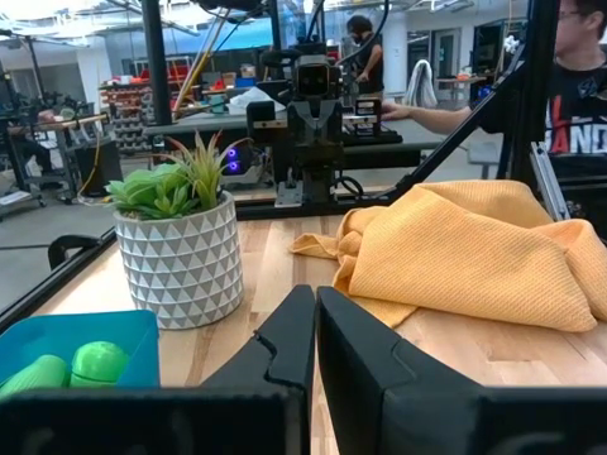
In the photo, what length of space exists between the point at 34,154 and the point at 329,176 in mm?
4221

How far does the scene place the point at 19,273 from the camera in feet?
7.652

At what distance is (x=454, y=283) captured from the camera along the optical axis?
407 mm

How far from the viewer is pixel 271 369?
62mm

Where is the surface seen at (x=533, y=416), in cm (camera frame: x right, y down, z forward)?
(2.0, 1.7, 3.7)

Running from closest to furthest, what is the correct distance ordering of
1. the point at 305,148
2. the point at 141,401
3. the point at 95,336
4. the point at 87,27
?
the point at 141,401
the point at 95,336
the point at 305,148
the point at 87,27

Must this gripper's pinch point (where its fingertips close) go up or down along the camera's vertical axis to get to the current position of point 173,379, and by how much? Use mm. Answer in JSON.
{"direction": "down", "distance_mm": 117}

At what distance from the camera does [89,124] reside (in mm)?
4008

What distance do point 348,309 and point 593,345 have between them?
0.381m

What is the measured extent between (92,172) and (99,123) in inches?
22.40

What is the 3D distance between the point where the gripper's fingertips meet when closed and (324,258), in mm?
449

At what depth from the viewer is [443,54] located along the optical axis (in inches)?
160.30

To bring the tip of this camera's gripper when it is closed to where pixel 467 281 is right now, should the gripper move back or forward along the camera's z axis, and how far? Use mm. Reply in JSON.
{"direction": "forward", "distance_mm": 296}

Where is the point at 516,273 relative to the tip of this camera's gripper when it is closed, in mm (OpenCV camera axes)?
(193, 23, 280)

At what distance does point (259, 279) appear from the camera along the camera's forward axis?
522mm

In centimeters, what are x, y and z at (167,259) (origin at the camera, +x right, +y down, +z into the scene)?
(-13.9, 3.3, 40.8)

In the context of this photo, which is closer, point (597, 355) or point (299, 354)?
point (299, 354)

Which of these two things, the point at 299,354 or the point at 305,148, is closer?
the point at 299,354

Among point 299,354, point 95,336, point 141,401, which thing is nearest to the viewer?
point 141,401

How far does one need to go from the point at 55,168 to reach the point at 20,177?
320 mm

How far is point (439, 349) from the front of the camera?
1.223 ft

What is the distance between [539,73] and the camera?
0.668m

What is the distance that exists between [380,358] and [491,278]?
0.372 metres

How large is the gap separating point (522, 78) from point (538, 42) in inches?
2.16

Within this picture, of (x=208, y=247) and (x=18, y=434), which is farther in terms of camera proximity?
(x=208, y=247)

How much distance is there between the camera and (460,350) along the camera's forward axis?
0.370 m

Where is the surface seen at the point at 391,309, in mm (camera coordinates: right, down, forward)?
(89, 84, 424)
